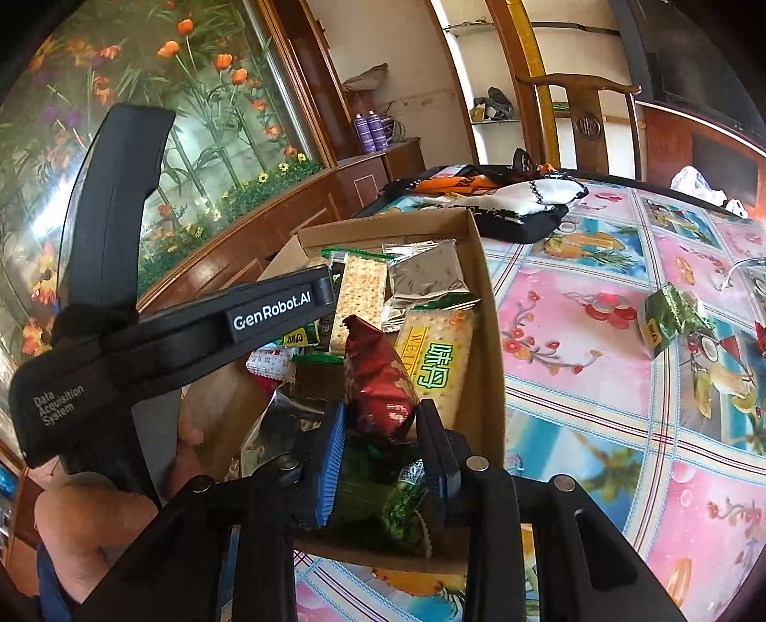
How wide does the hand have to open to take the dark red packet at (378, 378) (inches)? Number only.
1.0
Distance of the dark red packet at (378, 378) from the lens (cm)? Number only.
11.6
